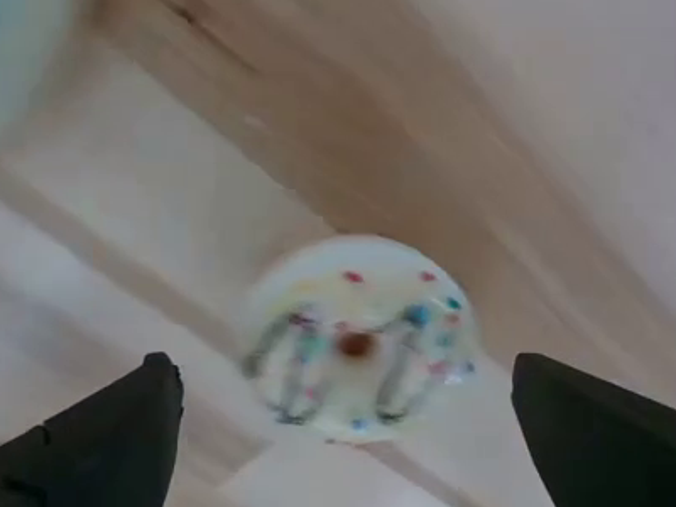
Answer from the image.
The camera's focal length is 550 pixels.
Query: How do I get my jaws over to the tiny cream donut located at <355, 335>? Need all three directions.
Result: right by 0.1 cm; up by 0.8 cm; forward by 0.2 cm
